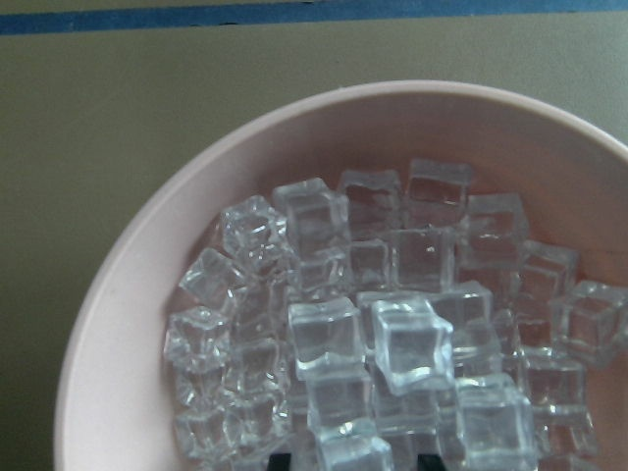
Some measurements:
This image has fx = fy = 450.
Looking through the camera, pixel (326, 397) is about 7 in away.
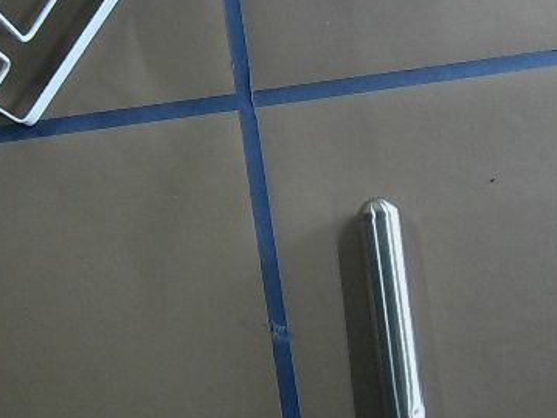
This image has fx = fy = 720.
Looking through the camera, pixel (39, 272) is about 16 in away.
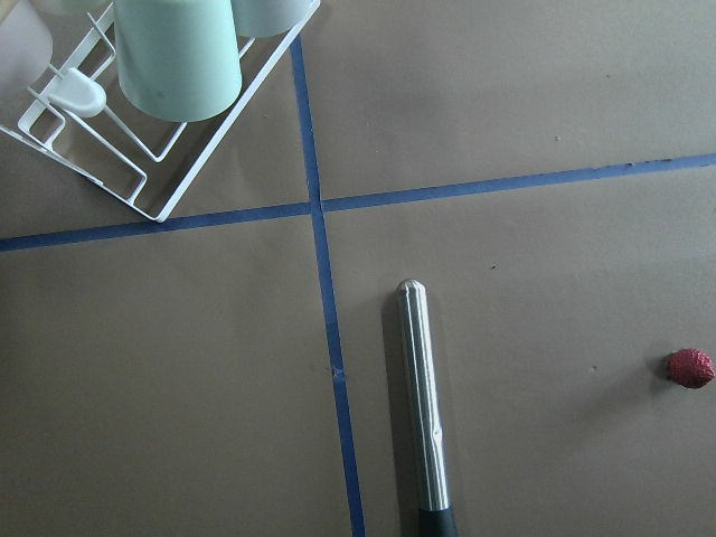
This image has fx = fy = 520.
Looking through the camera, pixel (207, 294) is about 16 in away.
